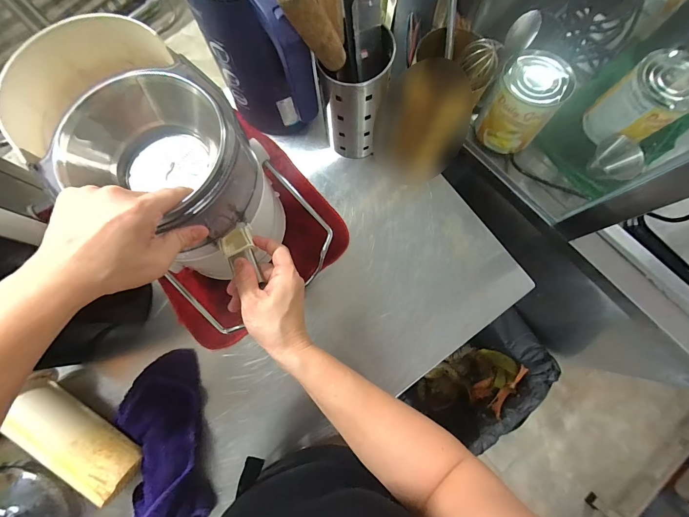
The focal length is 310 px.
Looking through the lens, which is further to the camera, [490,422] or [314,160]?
[490,422]

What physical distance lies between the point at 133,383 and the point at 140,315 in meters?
0.099

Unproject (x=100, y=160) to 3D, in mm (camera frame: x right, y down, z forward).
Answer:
(-241, -96, 308)

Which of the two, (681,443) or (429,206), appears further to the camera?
(681,443)

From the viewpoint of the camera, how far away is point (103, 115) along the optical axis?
30.4 centimetres

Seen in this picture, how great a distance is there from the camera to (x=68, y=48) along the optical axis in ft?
1.109

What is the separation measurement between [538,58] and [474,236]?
10.36 inches

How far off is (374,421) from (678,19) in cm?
81.3

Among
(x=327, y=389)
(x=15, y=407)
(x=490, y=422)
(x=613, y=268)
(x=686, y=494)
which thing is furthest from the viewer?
(x=686, y=494)

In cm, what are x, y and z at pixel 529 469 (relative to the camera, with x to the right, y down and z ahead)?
(70.5, 80.5, 118.9)

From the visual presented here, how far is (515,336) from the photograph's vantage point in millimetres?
817

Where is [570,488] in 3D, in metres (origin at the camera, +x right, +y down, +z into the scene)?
(0.872, 0.891, 1.207)

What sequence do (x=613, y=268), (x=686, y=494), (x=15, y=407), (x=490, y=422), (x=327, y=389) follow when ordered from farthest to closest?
1. (x=686, y=494)
2. (x=490, y=422)
3. (x=613, y=268)
4. (x=15, y=407)
5. (x=327, y=389)

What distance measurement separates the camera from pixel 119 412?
1.469 ft

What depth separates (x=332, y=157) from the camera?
0.554 metres

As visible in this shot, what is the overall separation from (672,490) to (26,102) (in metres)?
1.933

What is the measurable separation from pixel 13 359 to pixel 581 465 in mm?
1724

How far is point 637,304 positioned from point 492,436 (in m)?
0.474

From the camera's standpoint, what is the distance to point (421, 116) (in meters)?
0.502

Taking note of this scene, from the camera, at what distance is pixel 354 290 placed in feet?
1.645

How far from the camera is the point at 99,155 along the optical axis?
0.307 m

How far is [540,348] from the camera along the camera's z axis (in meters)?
0.807

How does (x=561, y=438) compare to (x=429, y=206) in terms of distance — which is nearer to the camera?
(x=429, y=206)
